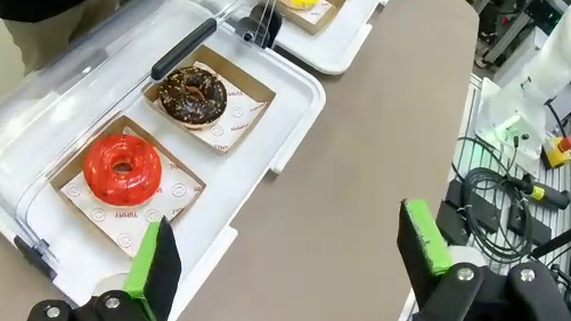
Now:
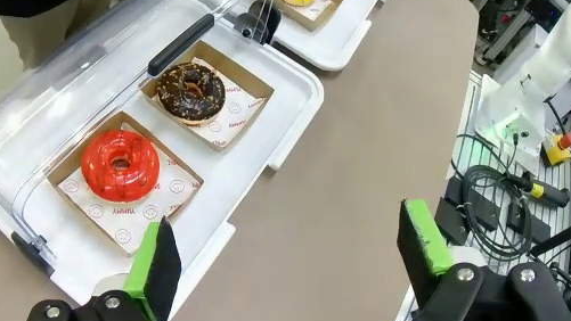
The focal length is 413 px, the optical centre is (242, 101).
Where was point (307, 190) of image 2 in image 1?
[309, 194]
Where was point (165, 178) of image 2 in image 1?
[167, 182]
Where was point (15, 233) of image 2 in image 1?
[18, 237]
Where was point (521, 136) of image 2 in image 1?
[521, 138]
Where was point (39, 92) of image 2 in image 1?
[41, 96]
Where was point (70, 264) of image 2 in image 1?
[72, 268]
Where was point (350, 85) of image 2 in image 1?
[351, 89]
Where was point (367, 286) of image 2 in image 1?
[369, 289]
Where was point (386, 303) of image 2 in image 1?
[389, 306]
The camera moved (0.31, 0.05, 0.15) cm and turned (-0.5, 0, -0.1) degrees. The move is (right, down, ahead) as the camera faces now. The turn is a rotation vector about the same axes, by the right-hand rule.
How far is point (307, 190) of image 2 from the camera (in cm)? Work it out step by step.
Same point in image 1: (309, 194)
Lens distortion: small
Corrected for the turn = (309, 194) rotated by (0.5, 0, 0.1) degrees = (309, 190)
Shift in x = 309 − 307 = 2 px, too small to triangulate
Depth ≈ 60.2 cm
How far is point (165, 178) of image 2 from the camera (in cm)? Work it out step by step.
Same point in image 1: (167, 182)
Lens distortion: small
Corrected for the turn = (167, 182) rotated by (0.5, 0, 0.1) degrees = (167, 178)
Shift in x = 167 − 165 = 2 px, too small to triangulate
Depth ≈ 51.3 cm
